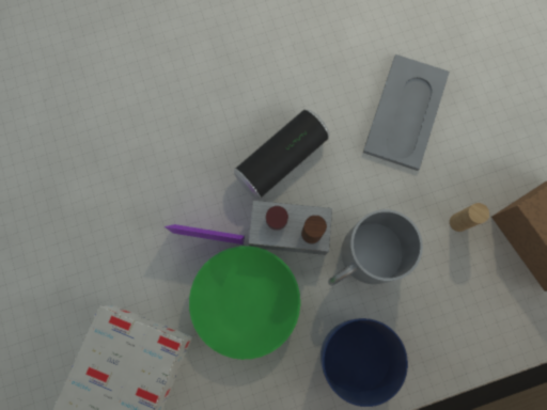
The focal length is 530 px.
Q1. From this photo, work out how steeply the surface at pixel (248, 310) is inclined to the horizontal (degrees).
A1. 0 degrees

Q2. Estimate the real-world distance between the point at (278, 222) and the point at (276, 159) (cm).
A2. 8.6 centimeters

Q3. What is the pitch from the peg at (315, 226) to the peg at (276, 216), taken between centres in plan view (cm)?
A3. 4.8 centimeters

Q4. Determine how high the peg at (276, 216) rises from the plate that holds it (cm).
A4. 2.1 centimeters

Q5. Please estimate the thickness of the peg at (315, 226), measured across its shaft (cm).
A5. 2.7 centimeters

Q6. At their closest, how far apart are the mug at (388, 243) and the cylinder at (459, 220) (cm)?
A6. 7.1 centimeters

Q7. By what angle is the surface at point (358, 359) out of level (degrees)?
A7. 0 degrees

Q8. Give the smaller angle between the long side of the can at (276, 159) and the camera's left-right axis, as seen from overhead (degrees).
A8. 42 degrees

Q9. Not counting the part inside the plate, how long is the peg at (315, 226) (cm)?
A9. 6.4 centimeters

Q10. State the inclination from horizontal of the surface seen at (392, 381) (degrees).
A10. 87 degrees

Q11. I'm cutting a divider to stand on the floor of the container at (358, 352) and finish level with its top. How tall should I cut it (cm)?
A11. 7.2 centimeters

